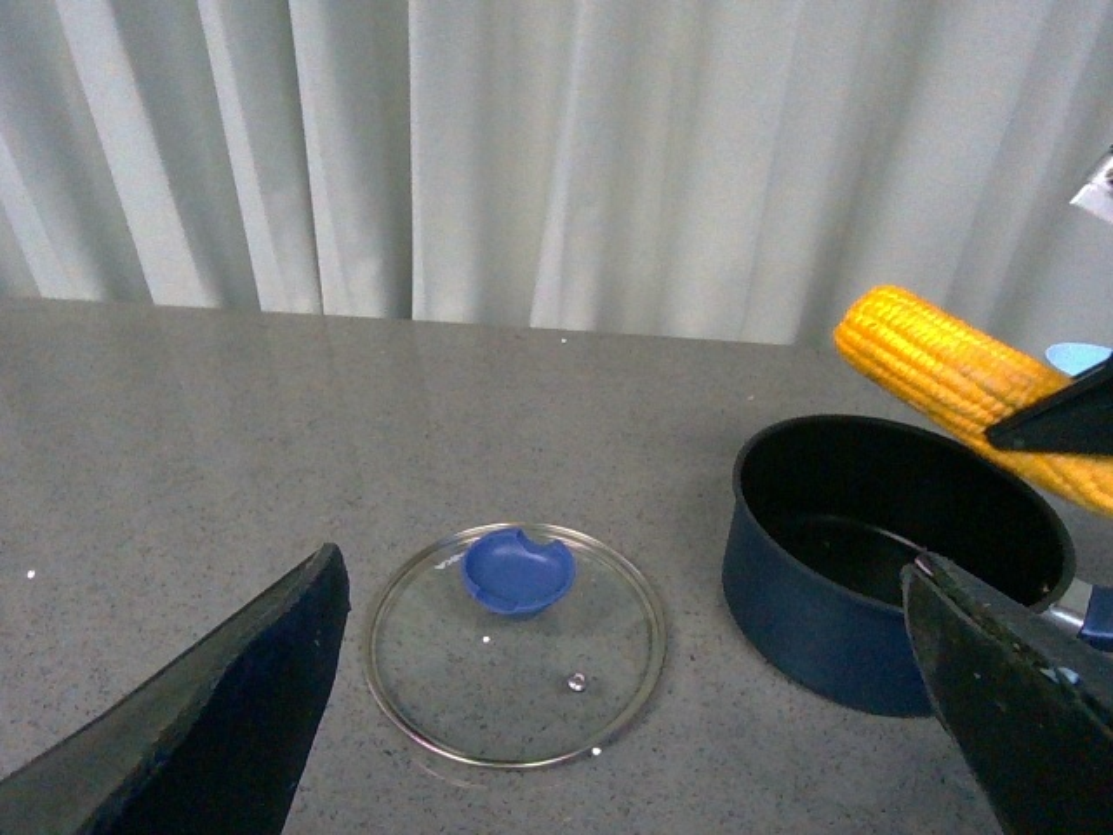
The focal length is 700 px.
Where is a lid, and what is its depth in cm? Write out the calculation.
Pixel: (517, 642)
Edge pixels: (369, 687), (664, 606)
Apparent size = sqrt((664 - 369)**2 + (687 - 606)**2) = 306 px
Real size ~ 17.3 cm
Distance from the camera = focal length * real size / apparent size = 700 * 17.3 / 306 = 39.6 cm
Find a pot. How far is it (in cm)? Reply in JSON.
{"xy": [887, 557], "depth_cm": 45.2}
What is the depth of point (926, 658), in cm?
9.4
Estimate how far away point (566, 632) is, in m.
0.398
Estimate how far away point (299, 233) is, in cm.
71.9
